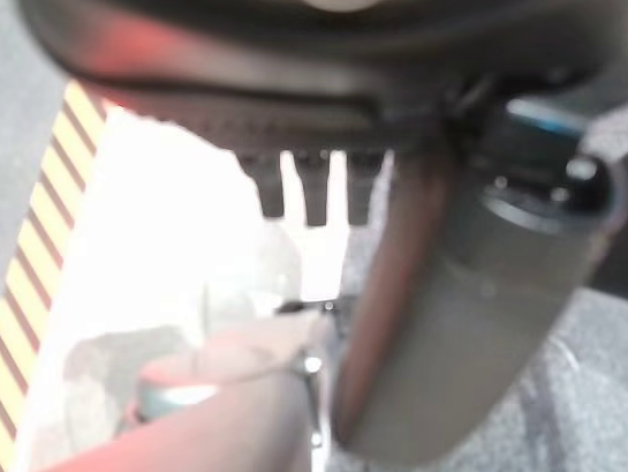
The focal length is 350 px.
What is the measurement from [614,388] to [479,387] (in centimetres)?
60.6

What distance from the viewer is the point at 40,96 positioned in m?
0.56

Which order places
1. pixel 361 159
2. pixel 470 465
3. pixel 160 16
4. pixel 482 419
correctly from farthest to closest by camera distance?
pixel 470 465, pixel 361 159, pixel 482 419, pixel 160 16

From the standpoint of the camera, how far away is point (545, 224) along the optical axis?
0.149ft

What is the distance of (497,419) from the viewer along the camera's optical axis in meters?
0.46

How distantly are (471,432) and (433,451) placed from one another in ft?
0.04

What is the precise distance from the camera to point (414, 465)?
85 millimetres

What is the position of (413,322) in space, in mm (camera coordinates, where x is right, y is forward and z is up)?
(17, 59, -15)

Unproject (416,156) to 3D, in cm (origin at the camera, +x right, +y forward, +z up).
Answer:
(1.9, 6.2, 1.4)

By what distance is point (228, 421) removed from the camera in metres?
0.07

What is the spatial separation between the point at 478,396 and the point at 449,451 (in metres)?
0.02

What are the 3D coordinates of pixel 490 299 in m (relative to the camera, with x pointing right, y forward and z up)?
(0.028, 0.053, -0.010)

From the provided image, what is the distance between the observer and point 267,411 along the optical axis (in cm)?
11.7

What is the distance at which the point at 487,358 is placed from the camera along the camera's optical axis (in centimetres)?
5.9

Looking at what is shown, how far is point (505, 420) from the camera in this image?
45.6 centimetres

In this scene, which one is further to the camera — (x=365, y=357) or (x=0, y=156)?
(x=0, y=156)

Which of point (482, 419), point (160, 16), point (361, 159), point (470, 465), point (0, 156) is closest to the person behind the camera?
point (160, 16)

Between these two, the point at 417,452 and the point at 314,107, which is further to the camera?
the point at 417,452

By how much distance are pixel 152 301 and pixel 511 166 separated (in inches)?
20.69

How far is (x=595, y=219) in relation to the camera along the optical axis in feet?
0.15

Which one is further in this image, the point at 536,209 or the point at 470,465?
the point at 470,465

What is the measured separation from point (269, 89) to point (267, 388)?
0.11m

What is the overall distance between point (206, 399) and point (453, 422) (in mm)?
72
